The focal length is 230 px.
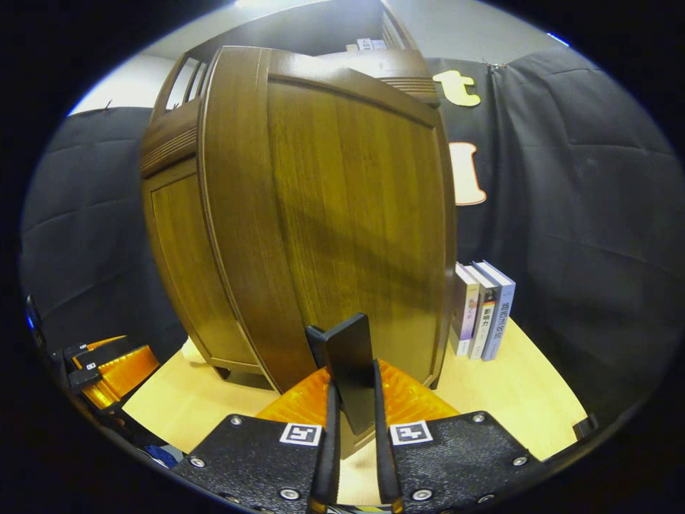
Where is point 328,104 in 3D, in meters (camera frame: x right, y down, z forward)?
(-0.009, -0.086, 0.090)

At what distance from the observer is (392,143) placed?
121mm

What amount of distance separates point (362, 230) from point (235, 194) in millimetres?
65

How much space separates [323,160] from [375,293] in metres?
0.09

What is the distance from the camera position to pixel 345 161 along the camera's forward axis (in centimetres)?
10.2

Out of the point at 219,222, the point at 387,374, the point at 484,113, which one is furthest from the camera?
the point at 484,113

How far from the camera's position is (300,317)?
0.10 m

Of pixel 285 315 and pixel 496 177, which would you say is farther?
pixel 496 177

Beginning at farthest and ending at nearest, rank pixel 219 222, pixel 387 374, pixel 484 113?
pixel 484 113
pixel 387 374
pixel 219 222

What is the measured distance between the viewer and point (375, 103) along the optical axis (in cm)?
10.7

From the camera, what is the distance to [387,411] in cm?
6.8

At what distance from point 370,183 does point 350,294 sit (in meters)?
0.07

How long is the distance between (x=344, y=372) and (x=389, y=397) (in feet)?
0.08

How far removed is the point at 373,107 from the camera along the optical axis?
10.7 centimetres

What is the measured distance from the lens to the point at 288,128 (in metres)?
0.08

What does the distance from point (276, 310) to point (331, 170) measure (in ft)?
0.24

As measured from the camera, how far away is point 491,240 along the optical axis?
0.61 metres

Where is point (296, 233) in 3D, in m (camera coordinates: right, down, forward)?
(-0.019, -0.011, 0.092)

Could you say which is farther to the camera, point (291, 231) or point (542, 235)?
point (542, 235)

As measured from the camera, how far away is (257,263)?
8.2 centimetres

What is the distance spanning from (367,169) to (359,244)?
4.6cm

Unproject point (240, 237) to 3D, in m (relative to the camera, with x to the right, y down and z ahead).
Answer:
(-0.038, -0.008, 0.077)

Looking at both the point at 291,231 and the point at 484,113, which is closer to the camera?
the point at 291,231
